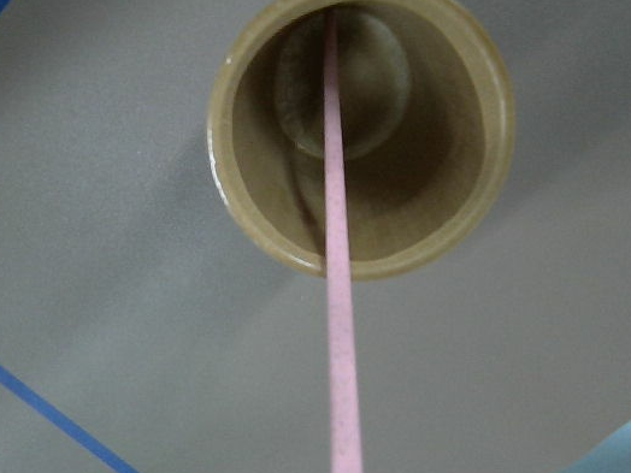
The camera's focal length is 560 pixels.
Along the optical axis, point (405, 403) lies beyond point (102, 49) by 0.07 m.
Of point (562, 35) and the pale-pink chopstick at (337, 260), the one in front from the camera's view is the pale-pink chopstick at (337, 260).
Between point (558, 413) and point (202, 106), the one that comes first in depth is point (202, 106).
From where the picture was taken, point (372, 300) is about 0.30 m away.
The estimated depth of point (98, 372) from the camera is 0.32 m.
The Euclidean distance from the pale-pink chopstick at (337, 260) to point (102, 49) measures 0.18 m.
